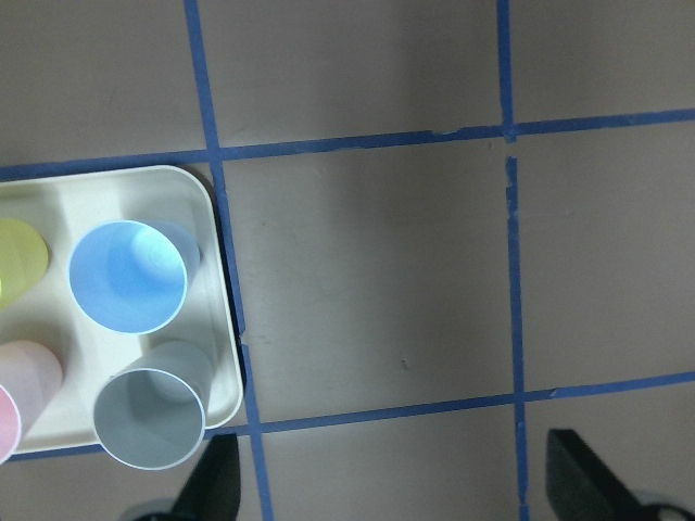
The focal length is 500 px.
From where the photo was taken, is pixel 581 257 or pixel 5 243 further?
pixel 581 257

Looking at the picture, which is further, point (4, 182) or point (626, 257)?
point (626, 257)

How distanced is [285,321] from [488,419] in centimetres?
20.7

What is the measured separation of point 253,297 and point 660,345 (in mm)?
371

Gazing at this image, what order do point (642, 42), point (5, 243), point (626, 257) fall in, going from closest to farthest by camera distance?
point (5, 243)
point (642, 42)
point (626, 257)

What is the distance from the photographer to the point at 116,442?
1.158ft

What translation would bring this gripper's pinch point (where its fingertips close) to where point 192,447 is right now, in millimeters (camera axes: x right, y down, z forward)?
(-123, 73, 193)

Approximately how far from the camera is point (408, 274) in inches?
16.89

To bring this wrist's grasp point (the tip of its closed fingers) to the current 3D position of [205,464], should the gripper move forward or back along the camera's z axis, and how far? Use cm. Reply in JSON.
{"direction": "back", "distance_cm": 3.3}

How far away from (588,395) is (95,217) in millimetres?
456

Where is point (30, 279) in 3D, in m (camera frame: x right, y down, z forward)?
(-0.238, 0.013, 0.374)

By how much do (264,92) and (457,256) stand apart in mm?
206

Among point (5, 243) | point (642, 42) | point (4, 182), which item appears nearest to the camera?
point (5, 243)

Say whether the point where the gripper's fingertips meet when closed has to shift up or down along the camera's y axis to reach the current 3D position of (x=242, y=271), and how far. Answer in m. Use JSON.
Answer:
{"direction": "up", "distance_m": 0.050}

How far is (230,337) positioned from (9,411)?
0.161 m

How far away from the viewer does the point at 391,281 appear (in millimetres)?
429

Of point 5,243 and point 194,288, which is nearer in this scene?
point 5,243

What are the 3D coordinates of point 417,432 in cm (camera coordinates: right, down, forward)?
(6.1, 15.5, 45.9)

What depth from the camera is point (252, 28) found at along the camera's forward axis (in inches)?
15.02

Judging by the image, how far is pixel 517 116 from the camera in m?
0.409

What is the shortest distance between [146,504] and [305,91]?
1.264 ft

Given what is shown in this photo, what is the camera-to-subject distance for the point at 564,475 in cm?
13.4

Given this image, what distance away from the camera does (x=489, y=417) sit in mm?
462

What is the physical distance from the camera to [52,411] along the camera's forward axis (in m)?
0.425

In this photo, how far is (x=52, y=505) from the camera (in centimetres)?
44.3

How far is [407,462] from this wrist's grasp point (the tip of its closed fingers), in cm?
33.2

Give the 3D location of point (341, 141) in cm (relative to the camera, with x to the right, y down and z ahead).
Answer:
(-0.7, -9.7, 40.3)
